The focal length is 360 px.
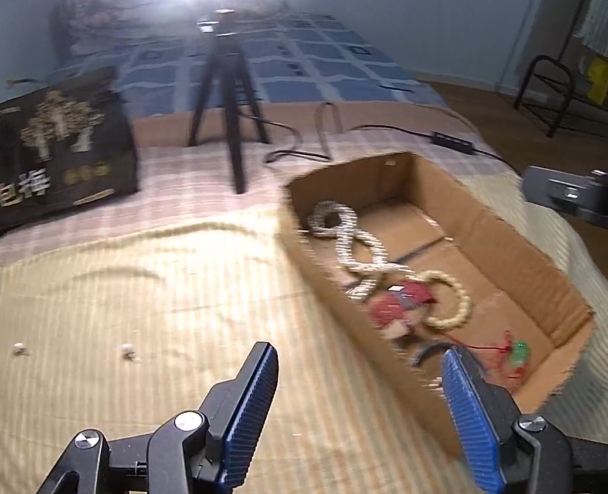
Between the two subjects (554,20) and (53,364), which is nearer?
(53,364)

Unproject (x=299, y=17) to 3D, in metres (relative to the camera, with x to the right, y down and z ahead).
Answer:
(-0.049, -0.923, 1.248)

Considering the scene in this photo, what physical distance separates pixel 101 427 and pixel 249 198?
27.4 centimetres

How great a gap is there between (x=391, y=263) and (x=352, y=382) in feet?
0.377

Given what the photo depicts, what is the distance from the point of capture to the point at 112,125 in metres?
0.328

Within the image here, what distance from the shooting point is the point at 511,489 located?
0.053 m

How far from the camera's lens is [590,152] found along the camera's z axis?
1481 millimetres

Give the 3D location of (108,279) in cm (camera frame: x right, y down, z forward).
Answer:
(-18.2, 2.8, 29.8)

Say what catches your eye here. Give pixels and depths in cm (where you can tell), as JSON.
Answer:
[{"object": "black bag", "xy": [44, 154]}, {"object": "open brown cardboard box", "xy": [509, 236], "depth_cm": 29.8}]

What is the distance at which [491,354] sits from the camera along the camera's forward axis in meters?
0.263

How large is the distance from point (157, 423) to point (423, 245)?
0.953 ft

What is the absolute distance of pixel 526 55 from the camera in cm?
167.4

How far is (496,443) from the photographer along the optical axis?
6.2 centimetres

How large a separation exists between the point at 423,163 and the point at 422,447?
278 millimetres

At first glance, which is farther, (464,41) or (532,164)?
(464,41)

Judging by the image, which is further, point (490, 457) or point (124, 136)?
point (124, 136)

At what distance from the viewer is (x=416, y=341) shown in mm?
275

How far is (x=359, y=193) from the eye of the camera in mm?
369
